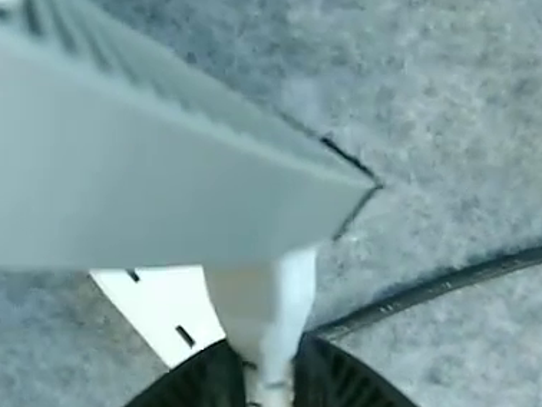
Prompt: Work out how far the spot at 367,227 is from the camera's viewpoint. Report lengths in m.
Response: 0.194 metres

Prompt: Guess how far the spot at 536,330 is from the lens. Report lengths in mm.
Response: 193 millimetres

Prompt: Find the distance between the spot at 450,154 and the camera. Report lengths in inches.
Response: 7.7 inches

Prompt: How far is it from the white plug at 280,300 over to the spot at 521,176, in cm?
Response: 11.7 centimetres

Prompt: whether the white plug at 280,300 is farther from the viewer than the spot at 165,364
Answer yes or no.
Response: no

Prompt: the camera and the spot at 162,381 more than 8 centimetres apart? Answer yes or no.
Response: yes

